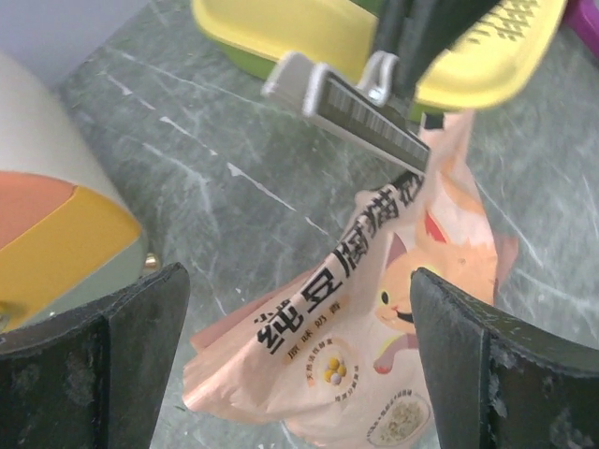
Measured from the fingertips, the bag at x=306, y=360 is 11.7 cm away.
